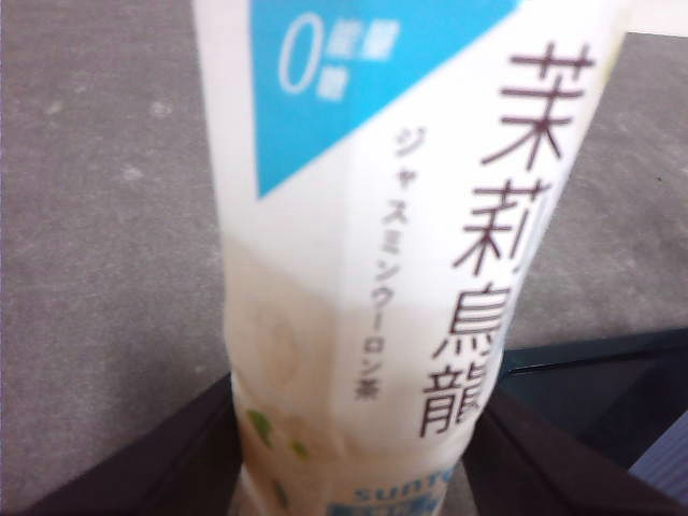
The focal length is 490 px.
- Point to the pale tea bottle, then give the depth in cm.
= x=398, y=247, 7 centimetres
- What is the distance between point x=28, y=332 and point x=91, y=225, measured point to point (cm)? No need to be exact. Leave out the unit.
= 7
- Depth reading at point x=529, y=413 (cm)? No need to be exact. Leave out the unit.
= 9
